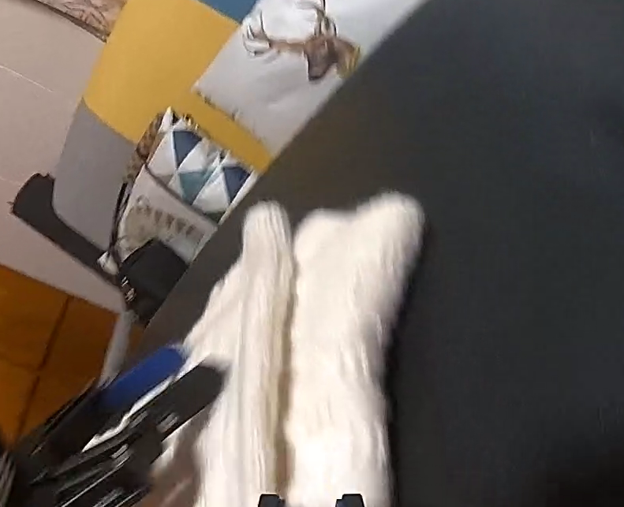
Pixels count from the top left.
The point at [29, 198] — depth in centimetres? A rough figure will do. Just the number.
136

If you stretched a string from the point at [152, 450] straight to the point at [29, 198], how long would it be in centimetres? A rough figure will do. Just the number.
148

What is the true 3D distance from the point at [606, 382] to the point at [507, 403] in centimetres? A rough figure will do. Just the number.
3

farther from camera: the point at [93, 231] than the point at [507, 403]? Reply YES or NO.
YES

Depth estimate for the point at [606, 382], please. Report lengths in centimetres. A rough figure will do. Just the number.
11

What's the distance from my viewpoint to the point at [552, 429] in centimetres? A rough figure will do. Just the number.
12

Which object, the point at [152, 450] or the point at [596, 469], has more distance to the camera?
point at [152, 450]

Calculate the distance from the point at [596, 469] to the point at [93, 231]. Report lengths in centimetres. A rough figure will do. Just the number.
139

